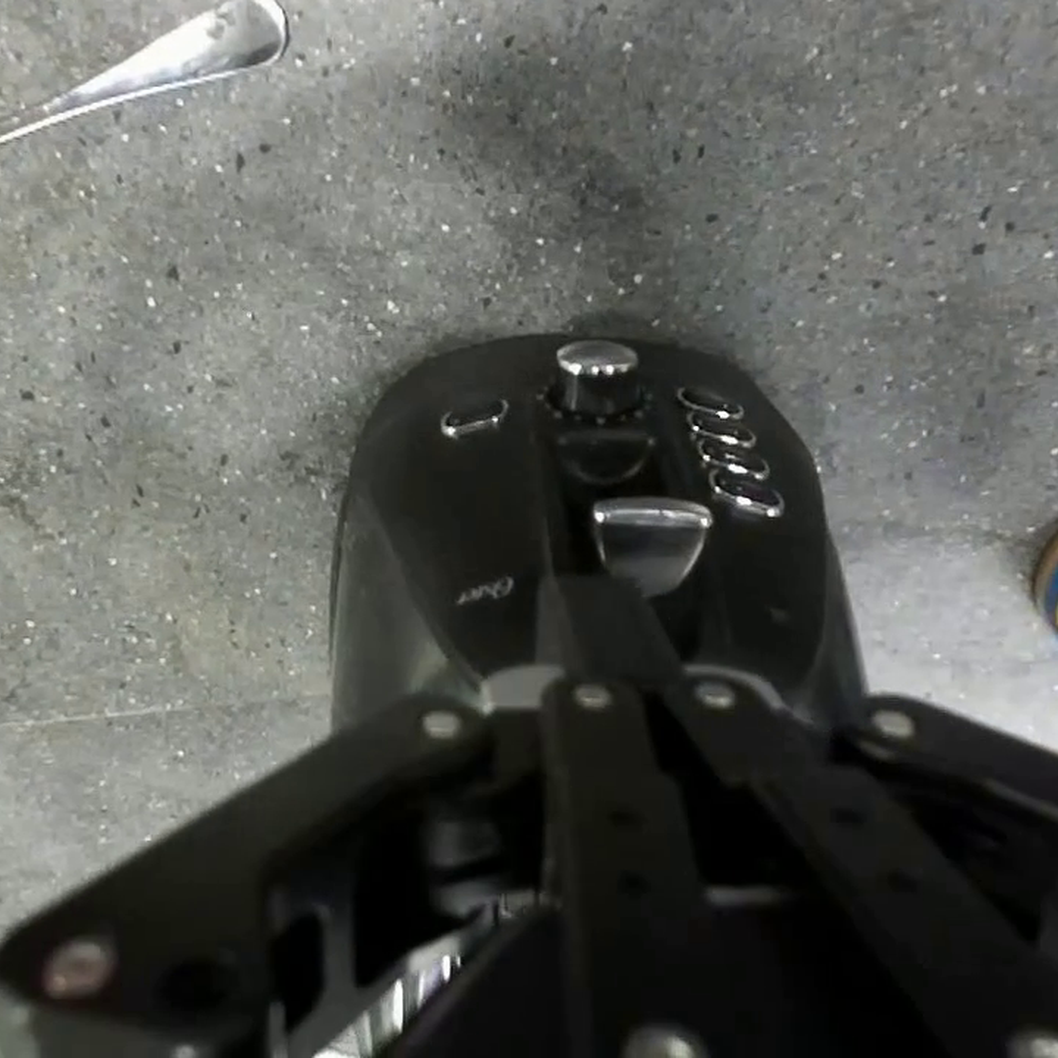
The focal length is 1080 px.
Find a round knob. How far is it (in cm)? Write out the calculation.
Location: (600, 391)
Edge pixels: (557, 378), (637, 378)
Span in pixels = 637 − 557 = 80 px
Real span ≈ 2.2 cm
Distance = focal length × real span ÷ span in pixels = 1080 × 2.2 ÷ 80 = 29.7 cm
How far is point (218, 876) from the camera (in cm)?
9.5
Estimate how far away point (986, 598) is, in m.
0.43
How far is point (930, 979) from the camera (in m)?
0.07
